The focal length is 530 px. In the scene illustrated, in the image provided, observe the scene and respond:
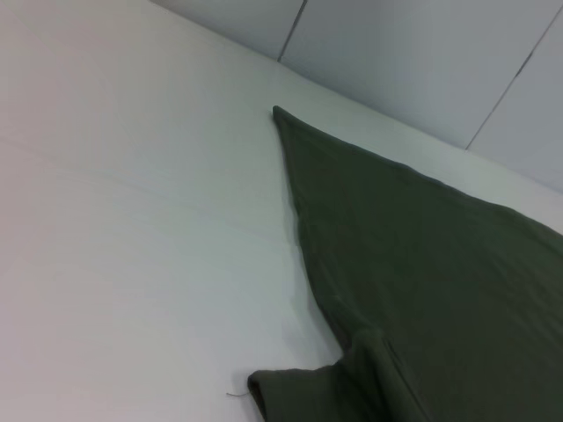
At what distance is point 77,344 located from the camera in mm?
222

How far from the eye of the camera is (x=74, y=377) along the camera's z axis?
20.9 cm

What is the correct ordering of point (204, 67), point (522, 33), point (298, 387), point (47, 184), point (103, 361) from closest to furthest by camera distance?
point (103, 361) → point (298, 387) → point (47, 184) → point (204, 67) → point (522, 33)

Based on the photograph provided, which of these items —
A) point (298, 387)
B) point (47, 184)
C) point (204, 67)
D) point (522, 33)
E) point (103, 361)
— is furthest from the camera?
point (522, 33)

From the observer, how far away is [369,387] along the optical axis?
27.2 centimetres

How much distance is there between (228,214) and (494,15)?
73.2 cm

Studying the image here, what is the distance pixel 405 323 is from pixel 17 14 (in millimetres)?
459

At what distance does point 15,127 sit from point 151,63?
266mm

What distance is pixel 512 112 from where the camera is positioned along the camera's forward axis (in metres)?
0.984

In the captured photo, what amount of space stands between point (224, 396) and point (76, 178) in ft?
0.555

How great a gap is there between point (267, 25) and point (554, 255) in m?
0.542

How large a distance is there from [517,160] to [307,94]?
1.575 ft

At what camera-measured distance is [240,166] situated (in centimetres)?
46.0

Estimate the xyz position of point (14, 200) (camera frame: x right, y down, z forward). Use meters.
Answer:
(-0.136, -0.007, 0.283)

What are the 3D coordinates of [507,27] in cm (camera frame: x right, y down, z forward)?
(38.9, -31.5, 90.9)

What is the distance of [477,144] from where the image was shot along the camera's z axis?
3.293 ft

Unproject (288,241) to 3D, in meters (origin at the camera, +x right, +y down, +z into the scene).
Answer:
(0.009, 0.019, 0.383)

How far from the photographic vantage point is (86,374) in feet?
0.695

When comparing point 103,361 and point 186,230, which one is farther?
point 186,230

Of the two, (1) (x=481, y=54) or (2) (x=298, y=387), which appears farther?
(1) (x=481, y=54)

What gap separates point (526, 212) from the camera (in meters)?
0.804

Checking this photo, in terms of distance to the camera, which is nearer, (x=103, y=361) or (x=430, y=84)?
(x=103, y=361)

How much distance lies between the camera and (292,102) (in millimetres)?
722
